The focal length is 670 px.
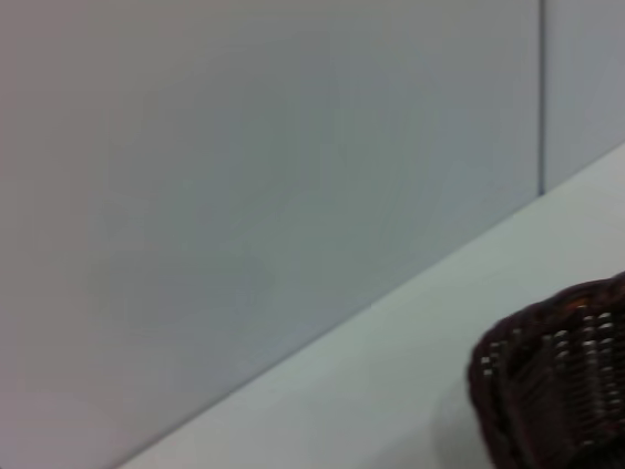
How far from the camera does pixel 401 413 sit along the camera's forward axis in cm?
47.9

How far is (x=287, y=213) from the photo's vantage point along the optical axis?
0.43m

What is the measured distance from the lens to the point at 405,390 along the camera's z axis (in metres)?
0.49

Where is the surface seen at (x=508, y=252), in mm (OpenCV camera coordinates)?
(160, 15, 559)

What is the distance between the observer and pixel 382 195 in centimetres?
48.1

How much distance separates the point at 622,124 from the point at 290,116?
1.194ft

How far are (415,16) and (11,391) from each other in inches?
12.58

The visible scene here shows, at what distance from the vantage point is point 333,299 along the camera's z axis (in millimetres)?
520

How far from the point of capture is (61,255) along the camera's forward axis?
0.35 metres

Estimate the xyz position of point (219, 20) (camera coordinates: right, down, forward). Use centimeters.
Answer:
(-4.5, -10.3, 32.6)

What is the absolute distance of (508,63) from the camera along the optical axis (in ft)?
1.56

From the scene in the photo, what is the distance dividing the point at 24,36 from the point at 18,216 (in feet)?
0.29

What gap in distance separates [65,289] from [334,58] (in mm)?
197

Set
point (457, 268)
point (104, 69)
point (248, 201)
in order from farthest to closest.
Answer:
point (457, 268) → point (248, 201) → point (104, 69)

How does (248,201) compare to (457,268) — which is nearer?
(248,201)

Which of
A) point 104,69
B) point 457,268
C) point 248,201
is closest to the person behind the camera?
point 104,69

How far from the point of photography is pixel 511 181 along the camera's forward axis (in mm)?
564

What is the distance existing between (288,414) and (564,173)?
1.044 ft

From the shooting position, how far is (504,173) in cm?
55.1

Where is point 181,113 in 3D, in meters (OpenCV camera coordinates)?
(-0.067, -0.062, 0.342)

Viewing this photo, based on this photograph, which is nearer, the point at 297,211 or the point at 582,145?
the point at 297,211

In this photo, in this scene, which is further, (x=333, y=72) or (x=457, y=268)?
(x=457, y=268)

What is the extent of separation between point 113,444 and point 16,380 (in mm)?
108
